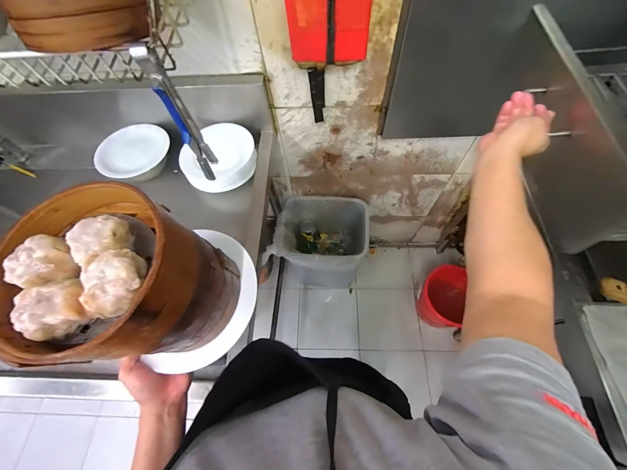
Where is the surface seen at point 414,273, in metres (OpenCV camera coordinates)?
(0.541, 0.205, 1.433)

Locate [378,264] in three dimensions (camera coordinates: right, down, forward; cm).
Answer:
(35.7, 16.1, 147.2)

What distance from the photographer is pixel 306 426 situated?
0.740 feet

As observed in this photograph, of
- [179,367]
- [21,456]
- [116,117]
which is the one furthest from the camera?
[21,456]

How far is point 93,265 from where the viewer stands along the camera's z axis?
20.0 cm

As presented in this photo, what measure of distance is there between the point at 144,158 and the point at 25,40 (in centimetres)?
40.1

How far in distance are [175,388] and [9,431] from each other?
1613mm

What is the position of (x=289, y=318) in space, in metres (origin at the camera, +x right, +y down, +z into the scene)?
(-0.119, 0.419, 1.341)

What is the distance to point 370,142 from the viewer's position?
840mm

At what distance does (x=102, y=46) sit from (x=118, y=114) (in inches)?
22.41

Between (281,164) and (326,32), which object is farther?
(281,164)

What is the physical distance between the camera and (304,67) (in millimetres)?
610

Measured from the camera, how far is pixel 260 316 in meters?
1.315

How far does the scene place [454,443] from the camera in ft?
0.536

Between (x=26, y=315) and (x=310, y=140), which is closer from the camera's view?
(x=26, y=315)

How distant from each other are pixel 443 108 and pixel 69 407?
1.913m

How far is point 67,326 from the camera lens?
0.205 meters

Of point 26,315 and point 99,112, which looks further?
point 99,112

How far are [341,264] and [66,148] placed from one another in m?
0.961

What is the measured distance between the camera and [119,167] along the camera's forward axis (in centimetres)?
69.1

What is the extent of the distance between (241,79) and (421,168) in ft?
2.123

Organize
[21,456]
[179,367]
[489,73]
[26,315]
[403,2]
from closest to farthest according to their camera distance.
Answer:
[26,315]
[179,367]
[403,2]
[489,73]
[21,456]

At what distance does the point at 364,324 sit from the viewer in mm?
1377
